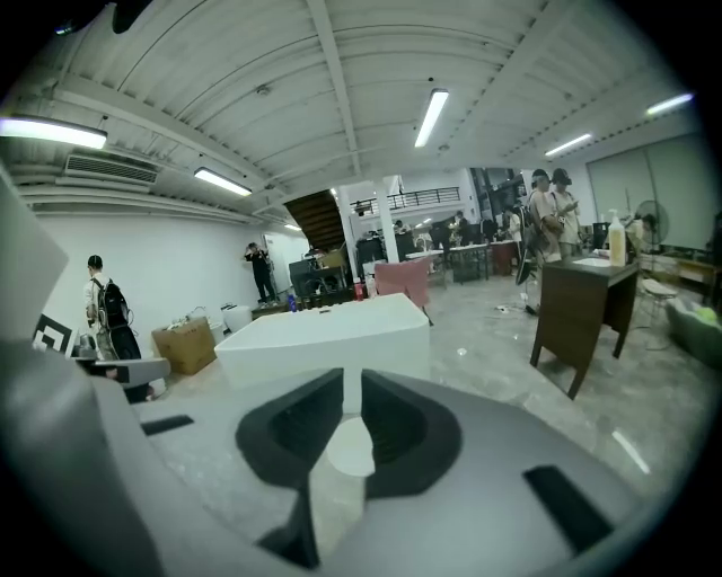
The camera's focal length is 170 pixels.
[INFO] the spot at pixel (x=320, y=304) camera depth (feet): 10.9
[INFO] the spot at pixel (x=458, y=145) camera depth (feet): 8.2
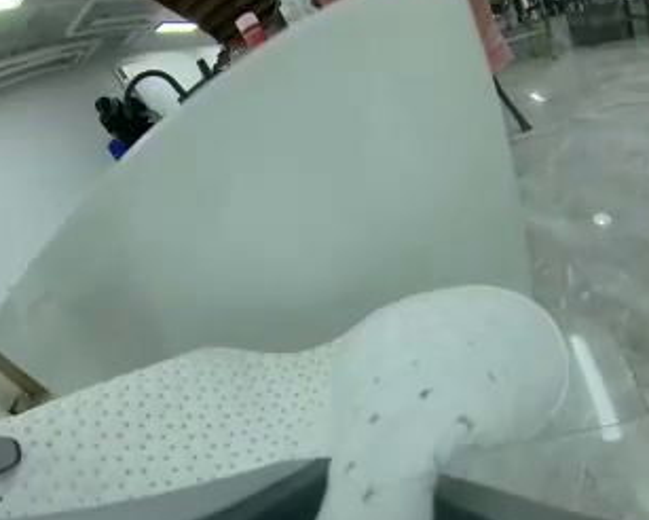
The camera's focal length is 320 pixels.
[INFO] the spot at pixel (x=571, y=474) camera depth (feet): 0.9
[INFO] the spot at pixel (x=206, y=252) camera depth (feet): 1.4
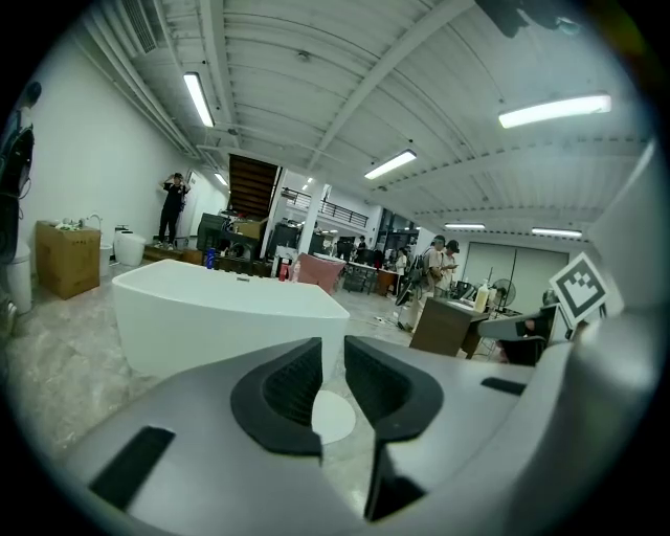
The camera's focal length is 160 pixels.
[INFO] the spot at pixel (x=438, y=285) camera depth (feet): 7.2
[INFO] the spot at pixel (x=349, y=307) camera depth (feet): 9.4
